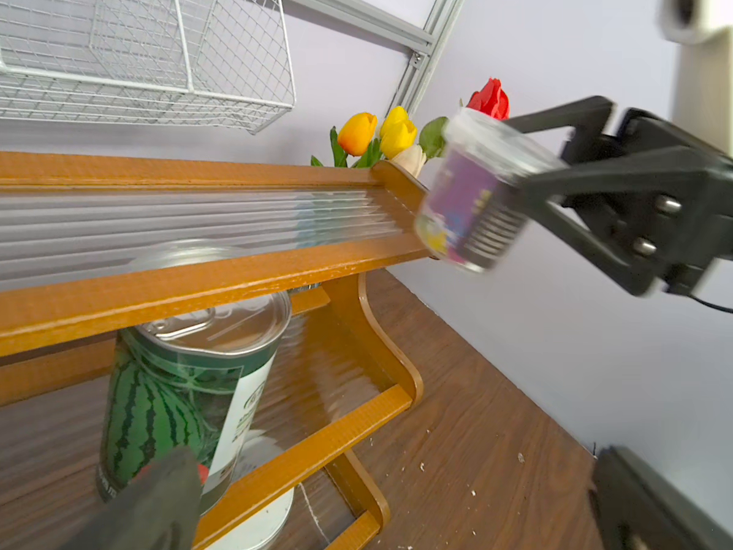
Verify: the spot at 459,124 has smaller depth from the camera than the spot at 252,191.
Yep

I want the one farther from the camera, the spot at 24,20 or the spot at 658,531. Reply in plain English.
The spot at 24,20, it's more distant.

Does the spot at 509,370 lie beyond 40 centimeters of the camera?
Yep

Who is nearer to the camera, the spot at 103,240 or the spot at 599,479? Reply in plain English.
The spot at 599,479 is nearer the lens.

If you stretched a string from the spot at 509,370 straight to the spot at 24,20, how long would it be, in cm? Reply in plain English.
The distance is about 80.7 centimeters.

